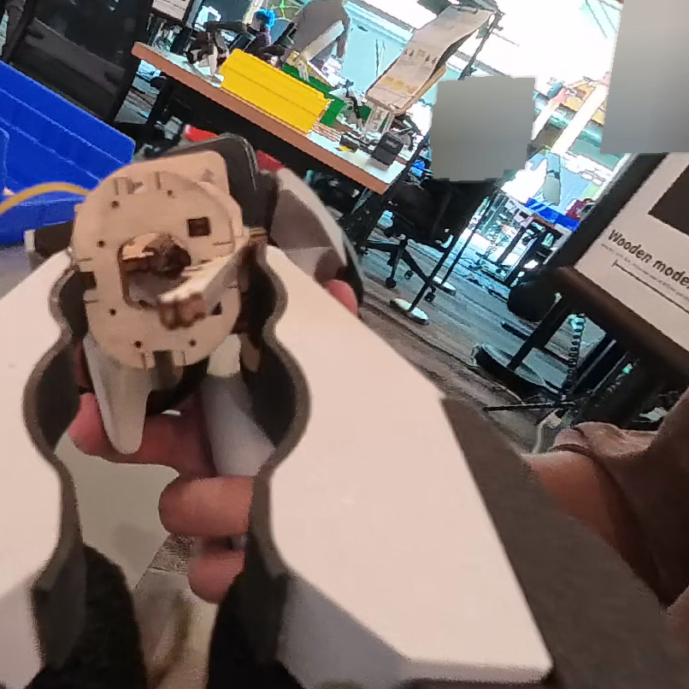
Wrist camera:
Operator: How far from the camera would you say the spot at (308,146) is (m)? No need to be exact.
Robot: around 1.71 m
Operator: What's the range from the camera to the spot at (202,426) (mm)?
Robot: around 242 mm
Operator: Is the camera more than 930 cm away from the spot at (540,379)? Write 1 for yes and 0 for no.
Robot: 0
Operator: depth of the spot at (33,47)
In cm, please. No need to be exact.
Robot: around 211 cm
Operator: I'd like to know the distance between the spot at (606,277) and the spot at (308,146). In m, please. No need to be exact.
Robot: around 1.18 m
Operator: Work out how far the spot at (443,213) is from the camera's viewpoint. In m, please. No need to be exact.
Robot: around 4.02 m
